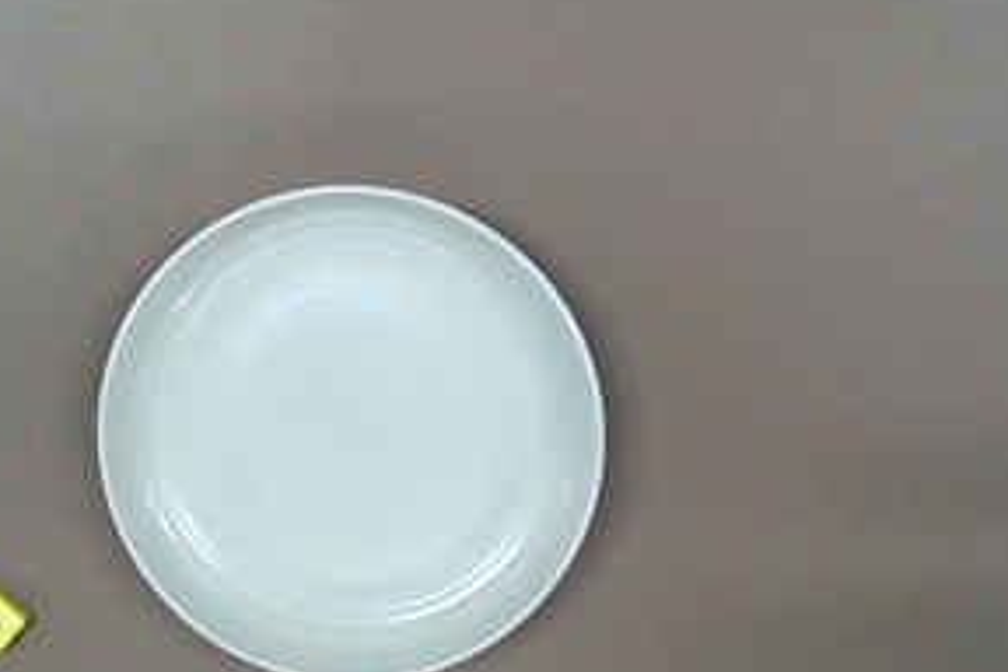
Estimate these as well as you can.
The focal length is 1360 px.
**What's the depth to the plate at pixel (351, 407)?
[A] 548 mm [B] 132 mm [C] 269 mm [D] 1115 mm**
A

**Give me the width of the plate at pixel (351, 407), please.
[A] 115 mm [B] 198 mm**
B

